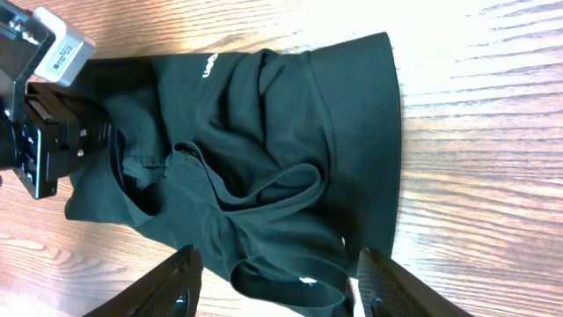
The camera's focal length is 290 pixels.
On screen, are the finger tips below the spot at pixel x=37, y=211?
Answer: Yes
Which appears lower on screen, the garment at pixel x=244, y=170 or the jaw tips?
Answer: The jaw tips
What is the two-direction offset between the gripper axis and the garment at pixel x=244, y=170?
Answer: Left by 2.9 cm, down by 3.8 cm
